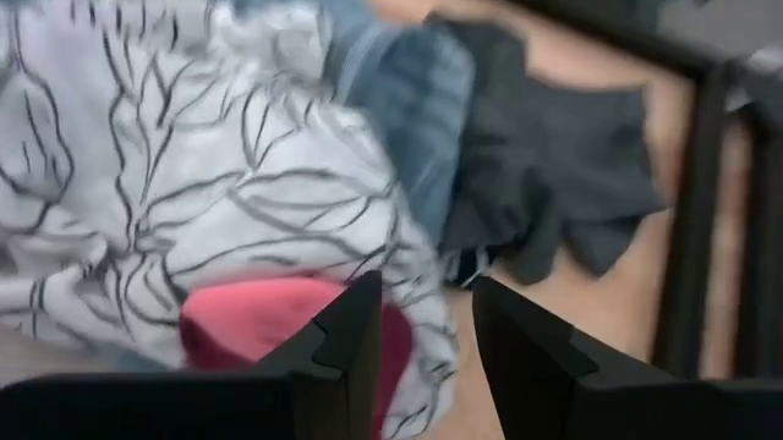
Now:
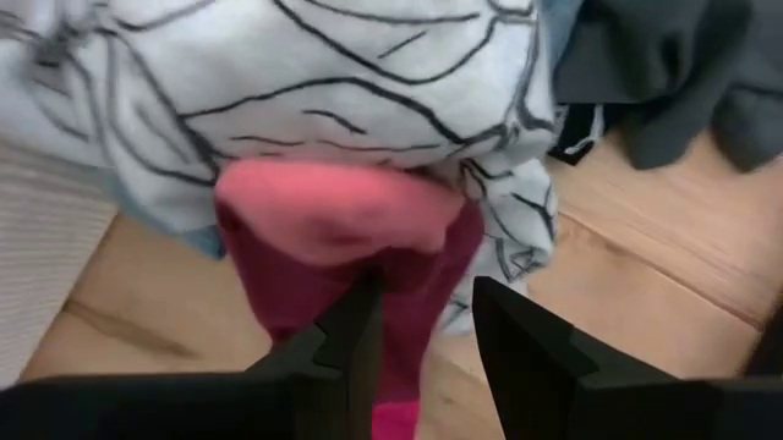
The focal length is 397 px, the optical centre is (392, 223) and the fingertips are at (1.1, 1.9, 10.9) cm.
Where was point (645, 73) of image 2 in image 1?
[499, 227]
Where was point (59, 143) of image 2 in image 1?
[97, 329]
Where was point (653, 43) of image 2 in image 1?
[498, 211]
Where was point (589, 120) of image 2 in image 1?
[476, 258]
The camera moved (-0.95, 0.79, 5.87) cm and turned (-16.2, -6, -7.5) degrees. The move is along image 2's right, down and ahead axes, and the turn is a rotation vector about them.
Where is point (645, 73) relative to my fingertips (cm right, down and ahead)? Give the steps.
Match in image 1: (499, 227)
Lens distortion: small
Corrected for the turn = (499, 227) rotated by (16.2, 6, 7.5) degrees = (556, 128)
Disparity in x = 556 - 645 = -89 px
Pixels from centre = 556 - 392 = 164 px
Depth = (focal length * move right - pixels from centre * move ahead) / disparity = (397 * (-0.95) - 164 * 5.87) / (-89) = (-377.15 - 962.68) / (-89) = -1339.83 / (-89) = 15.1 cm
Right of the camera = (x - centre x) * depth / focal length = (645 - 392) * 15.1 / 397 = 9.6 cm
Down from the camera = (y - centre y) * depth / focal length = (73 - 223) * 15.1 / 397 = -5.7 cm
Offset = (right, down, depth) - fingertips = (9.6, -5.7, 15.1) - (1.1, 1.9, 10.9) = (8.5, -7.6, 4.2) cm
Between the fingers? no
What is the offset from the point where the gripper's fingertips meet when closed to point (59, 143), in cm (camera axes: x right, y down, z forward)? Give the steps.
Match in image 1: (97, 329)
Lens distortion: small
Corrected for the turn = (97, 329) rotated by (16.2, 6, 7.5) degrees = (159, 178)
Disparity in x = 159 - 59 = 100 px
Pixels from centre = 159 - 392 = -233 px
Depth = (focal length * move right - pixels from centre * move ahead) / disparity = (397 * (-0.95) - (-233) * 5.87) / 100 = (-377.15 - (-1367.71)) / 100 = 990.56 / 100 = 9.9 cm
Right of the camera ≈ -8.5 cm
Down from the camera ≈ -2.0 cm
Offset = (right, down, depth) - fingertips = (-8.5, -2.0, 9.9) - (1.1, 1.9, 10.9) = (-9.6, -3.9, -1.0) cm
Between the fingers? no
